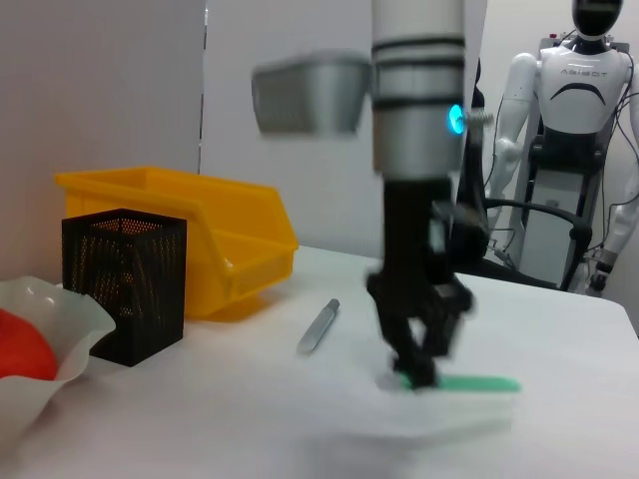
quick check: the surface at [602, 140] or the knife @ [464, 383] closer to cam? the knife @ [464, 383]
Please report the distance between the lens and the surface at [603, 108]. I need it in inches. 83.4 in
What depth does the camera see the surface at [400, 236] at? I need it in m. 0.370 m
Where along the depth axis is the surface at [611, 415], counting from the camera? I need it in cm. 47.7 cm
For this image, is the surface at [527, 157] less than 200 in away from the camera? yes
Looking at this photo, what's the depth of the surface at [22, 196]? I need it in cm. 63.6 cm
